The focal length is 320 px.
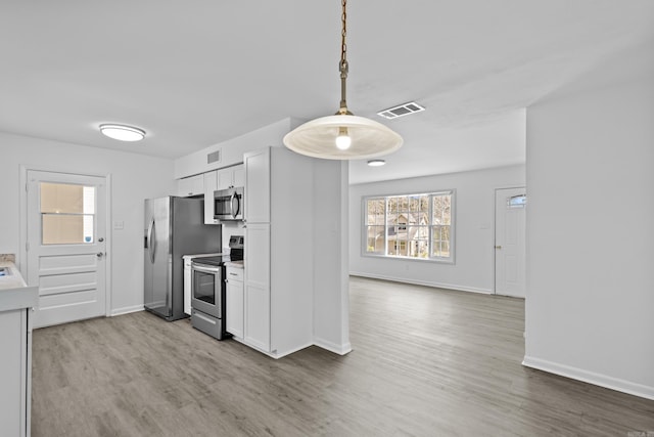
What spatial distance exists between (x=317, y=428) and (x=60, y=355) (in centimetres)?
297

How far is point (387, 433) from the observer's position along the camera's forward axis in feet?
6.93

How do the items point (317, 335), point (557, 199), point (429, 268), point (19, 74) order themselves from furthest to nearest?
1. point (429, 268)
2. point (317, 335)
3. point (557, 199)
4. point (19, 74)

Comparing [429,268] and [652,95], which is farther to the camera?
[429,268]

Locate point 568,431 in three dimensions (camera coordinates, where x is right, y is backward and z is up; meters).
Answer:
(1.61, -2.13, -1.42)

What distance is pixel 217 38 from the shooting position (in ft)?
6.54

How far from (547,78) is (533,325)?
2192 millimetres

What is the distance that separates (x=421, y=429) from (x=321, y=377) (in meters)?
0.99

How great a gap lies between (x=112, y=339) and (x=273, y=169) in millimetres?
2828

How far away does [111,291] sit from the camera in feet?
15.8

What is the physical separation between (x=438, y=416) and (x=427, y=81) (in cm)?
254

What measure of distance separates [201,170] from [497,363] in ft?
14.8

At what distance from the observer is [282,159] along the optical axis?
3400 mm

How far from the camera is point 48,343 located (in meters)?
3.70

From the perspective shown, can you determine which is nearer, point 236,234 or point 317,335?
point 317,335

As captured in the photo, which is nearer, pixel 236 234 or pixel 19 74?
pixel 19 74

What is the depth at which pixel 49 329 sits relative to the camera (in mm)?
4219

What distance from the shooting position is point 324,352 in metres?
3.44

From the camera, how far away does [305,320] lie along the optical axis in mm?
3586

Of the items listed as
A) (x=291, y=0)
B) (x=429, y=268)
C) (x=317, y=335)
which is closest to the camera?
(x=291, y=0)

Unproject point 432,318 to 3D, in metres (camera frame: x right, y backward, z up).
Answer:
(1.54, -4.68, -1.46)

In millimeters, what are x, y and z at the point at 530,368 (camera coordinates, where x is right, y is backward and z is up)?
(1918, -3016, -1413)

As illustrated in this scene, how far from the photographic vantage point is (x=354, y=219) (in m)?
8.60
